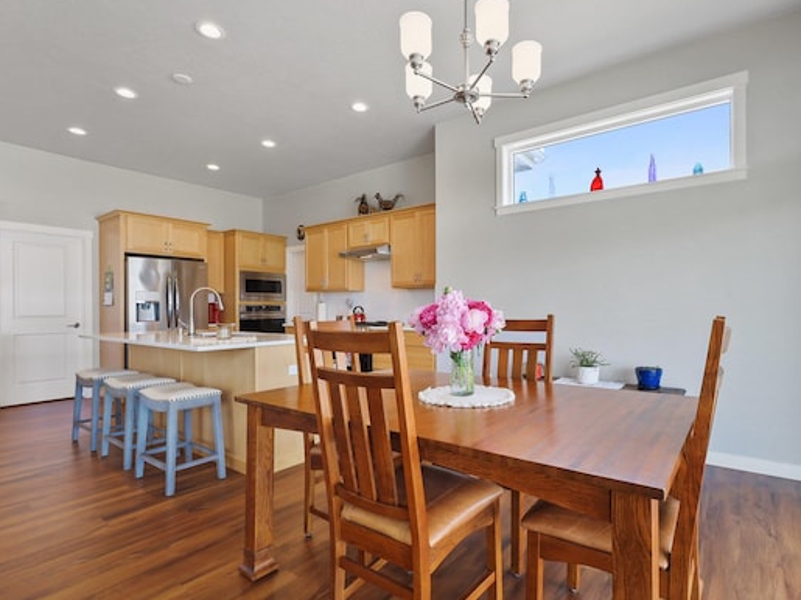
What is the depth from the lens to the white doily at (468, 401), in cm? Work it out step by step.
Edge pixels: (417, 396), (515, 397)
True size parallel to the image plane ~ 37.4 cm
Size in pixels = sqrt((515 - 417)**2 + (397 - 396)**2) = 98 px
Focal length ~ 440 px
Distance from the camera = focal length * true size / size in pixels = 440 * 37.4 / 98 = 167.9 cm
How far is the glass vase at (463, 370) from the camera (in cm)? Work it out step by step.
Edge pixels: (462, 349), (462, 396)
True size parallel to the image plane ~ 18.2 cm
Size in pixels = 396 - 349 = 47 px
Distance from the camera = focal length * true size / size in pixels = 440 * 18.2 / 47 = 170.4 cm
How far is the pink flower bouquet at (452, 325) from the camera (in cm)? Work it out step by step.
Edge pixels: (426, 345), (489, 303)
True size parallel to the image plane ~ 27.4 cm
Size in pixels = sqrt((489 - 426)**2 + (345 - 303)**2) = 76 px
Distance from the camera = focal length * true size / size in pixels = 440 * 27.4 / 76 = 158.6 cm
